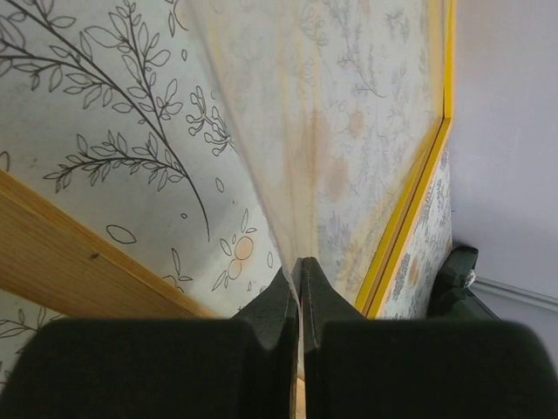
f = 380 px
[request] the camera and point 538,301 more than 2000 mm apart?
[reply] no
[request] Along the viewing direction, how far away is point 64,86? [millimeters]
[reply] 94
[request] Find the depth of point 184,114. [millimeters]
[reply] 125
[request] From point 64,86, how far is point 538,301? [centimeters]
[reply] 107.4
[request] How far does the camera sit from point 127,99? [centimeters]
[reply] 10.8
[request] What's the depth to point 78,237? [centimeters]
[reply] 10.2
